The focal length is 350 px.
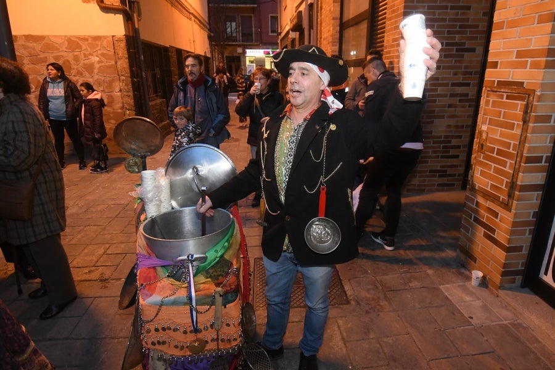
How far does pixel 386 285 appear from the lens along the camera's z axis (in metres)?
3.35

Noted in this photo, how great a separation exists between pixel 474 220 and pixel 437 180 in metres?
2.32

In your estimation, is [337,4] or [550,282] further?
[337,4]

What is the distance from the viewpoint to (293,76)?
2.06m

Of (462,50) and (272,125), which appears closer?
(272,125)

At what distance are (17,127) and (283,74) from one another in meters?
1.97

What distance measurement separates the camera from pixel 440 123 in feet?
17.4

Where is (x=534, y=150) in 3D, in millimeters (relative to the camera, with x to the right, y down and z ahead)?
(2015, -273, 2775)

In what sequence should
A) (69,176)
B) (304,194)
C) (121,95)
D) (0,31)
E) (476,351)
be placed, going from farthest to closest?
(121,95), (69,176), (0,31), (476,351), (304,194)

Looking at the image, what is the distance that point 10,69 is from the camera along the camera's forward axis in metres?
2.65

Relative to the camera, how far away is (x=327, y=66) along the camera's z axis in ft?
6.59

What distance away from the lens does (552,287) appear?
113 inches

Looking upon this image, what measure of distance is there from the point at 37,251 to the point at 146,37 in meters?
8.50

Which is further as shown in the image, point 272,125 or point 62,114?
point 62,114

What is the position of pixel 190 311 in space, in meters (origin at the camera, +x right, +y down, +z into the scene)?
(-0.44, 0.63, 1.77)

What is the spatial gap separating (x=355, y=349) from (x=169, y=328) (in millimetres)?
1451

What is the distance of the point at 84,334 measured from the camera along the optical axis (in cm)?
278

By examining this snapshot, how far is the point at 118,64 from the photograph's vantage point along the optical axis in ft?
26.8

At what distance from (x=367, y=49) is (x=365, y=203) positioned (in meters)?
3.91

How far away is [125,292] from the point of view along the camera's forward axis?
230 centimetres

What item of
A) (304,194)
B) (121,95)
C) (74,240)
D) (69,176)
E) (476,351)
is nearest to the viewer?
(304,194)

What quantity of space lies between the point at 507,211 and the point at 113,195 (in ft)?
18.2

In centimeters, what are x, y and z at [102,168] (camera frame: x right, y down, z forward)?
(-364, -34, 735)
